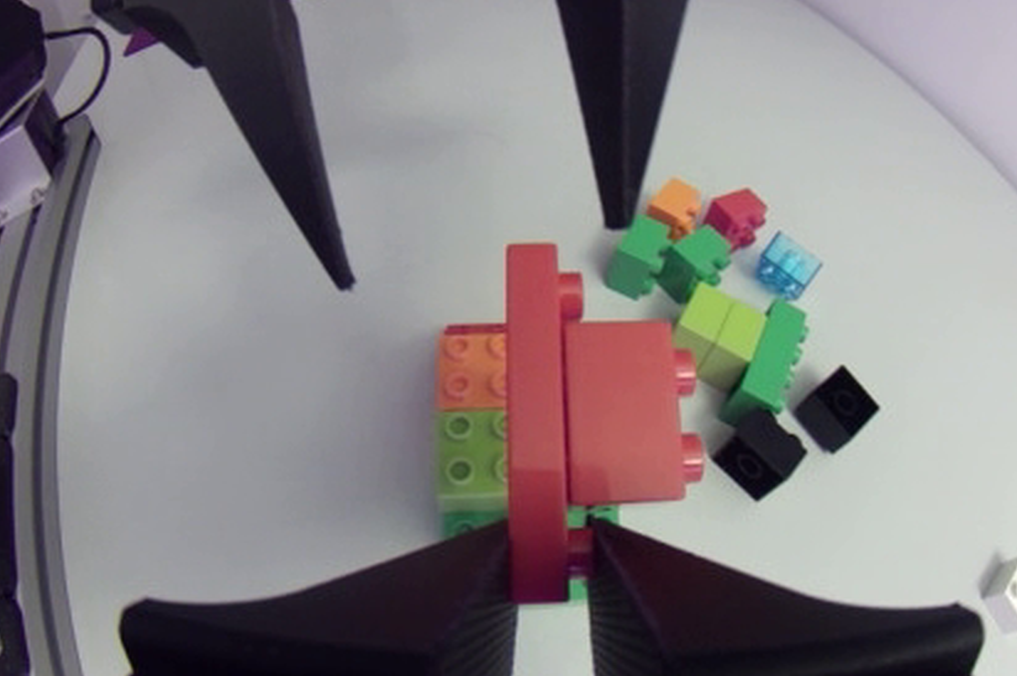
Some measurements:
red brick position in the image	(625, 413)
